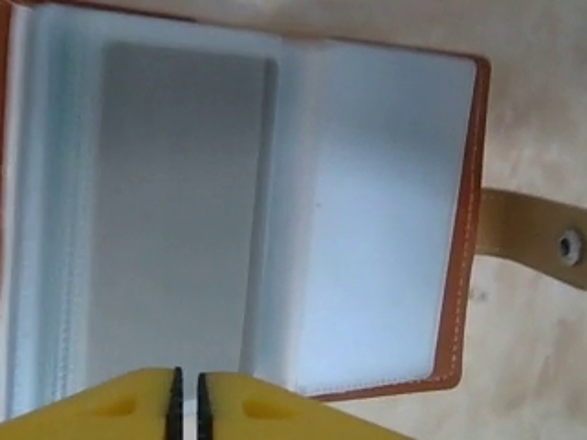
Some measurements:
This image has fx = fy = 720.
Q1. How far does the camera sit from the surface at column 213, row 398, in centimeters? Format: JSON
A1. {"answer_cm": 8.3}

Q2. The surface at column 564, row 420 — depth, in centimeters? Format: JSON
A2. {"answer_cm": 36.7}

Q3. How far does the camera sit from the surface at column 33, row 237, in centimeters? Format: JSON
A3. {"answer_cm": 14.5}

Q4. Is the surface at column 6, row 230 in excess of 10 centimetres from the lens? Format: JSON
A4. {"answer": true}

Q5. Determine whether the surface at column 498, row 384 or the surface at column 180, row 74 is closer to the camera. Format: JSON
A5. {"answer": "surface at column 180, row 74"}

